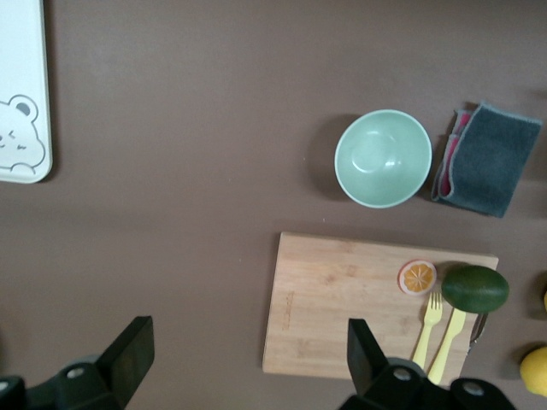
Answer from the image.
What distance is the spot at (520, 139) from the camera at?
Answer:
44 cm.
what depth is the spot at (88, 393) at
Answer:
10 cm.
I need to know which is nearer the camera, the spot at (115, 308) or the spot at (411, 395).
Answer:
The spot at (411, 395).
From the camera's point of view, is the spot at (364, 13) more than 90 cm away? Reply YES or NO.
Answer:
NO.
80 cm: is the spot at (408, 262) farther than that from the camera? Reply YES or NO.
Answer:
NO.
